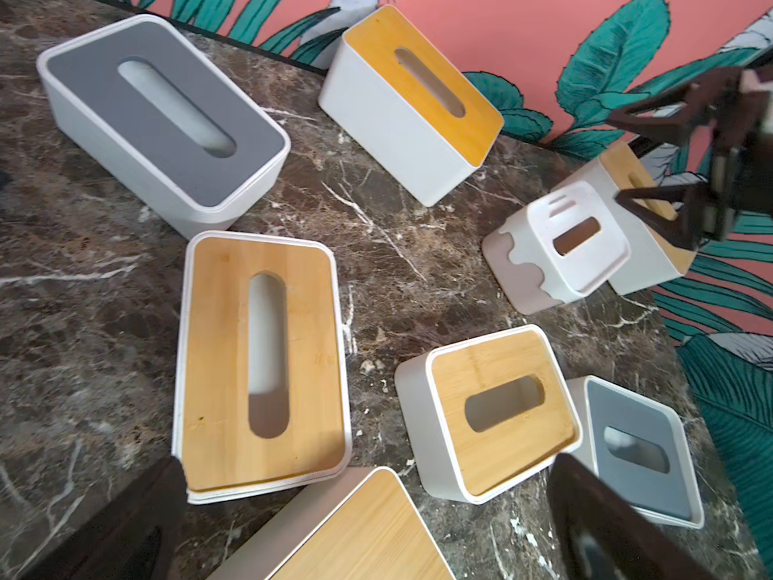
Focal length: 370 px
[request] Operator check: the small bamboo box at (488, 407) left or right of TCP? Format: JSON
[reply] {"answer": "right"}
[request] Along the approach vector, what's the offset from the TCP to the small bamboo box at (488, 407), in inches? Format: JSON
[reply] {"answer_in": 7.8}
